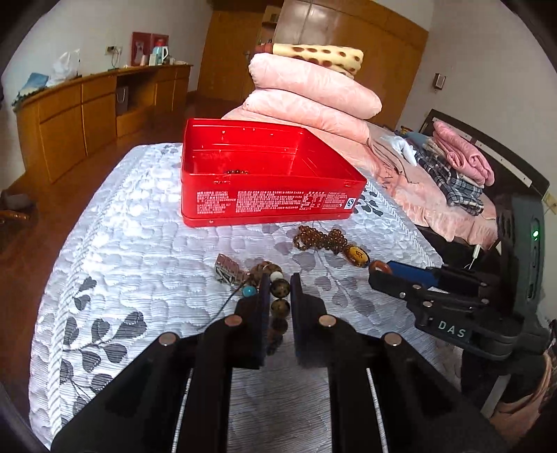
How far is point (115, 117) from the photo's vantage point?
1159 millimetres

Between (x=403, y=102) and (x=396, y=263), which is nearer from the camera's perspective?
(x=396, y=263)

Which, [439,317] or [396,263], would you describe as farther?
[396,263]

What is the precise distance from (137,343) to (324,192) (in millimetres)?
259

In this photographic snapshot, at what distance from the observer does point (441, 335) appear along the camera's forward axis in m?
0.091

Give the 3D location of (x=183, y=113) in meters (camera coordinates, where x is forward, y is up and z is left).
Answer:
(2.199, 1.451, 1.209)

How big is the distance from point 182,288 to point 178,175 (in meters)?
0.204

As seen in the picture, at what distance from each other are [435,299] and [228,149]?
414 millimetres

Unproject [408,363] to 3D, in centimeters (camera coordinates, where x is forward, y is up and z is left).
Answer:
(4.8, -4.2, -3.9)

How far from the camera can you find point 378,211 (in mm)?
367

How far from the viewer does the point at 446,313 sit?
3.78 inches

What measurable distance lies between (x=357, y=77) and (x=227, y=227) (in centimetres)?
350.9

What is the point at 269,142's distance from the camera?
0.426 meters

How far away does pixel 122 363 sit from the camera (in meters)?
0.104

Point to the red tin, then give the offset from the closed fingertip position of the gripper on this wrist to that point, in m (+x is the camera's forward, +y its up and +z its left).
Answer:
(272,206), offset (0.120, 0.062, 0.009)

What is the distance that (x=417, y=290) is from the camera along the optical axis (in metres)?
0.131

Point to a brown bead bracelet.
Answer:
(279, 307)

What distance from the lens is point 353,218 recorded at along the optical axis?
328mm

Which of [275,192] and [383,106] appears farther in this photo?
[383,106]
